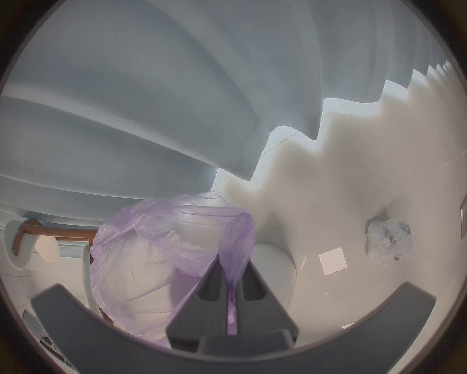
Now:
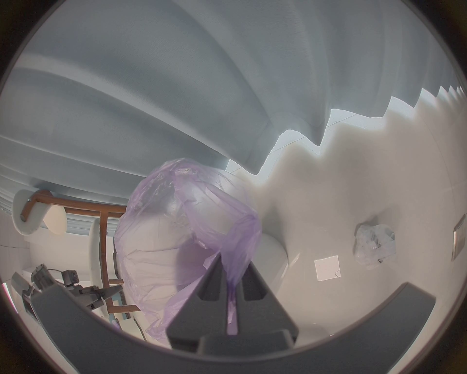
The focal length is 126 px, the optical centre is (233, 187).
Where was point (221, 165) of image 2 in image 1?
[209, 175]
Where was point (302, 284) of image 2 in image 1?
[314, 290]
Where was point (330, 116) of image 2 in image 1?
[324, 106]
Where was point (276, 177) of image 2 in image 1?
[272, 179]
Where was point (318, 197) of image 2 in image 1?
[320, 196]
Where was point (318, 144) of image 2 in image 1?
[314, 138]
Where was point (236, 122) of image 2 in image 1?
[219, 124]
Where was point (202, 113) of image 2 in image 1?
[175, 118]
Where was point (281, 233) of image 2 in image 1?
[284, 240]
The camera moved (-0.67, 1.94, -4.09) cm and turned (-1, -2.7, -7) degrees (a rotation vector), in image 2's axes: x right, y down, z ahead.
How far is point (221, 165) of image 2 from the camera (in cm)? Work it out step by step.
In image 1: (209, 175)
Lens distortion: small
Without the rotation = (209, 175) rotated by (1, 2.7, 7) degrees = (217, 170)
Disparity in y = 170 − 165 = 5 px, too small to triangulate
Depth ≈ 46.5 cm
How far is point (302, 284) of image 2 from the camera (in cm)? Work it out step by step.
In image 1: (314, 290)
Lens distortion: too large to triangulate
Depth ≈ 27.9 cm
